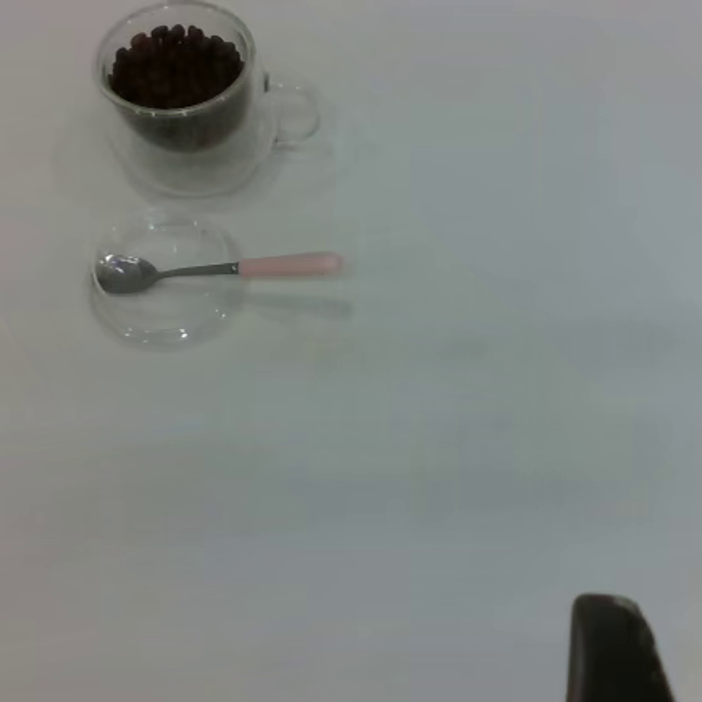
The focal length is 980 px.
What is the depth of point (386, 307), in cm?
55.0
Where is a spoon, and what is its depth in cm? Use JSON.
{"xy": [121, 275], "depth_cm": 55.7}
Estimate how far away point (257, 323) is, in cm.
54.5
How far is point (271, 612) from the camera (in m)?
0.468
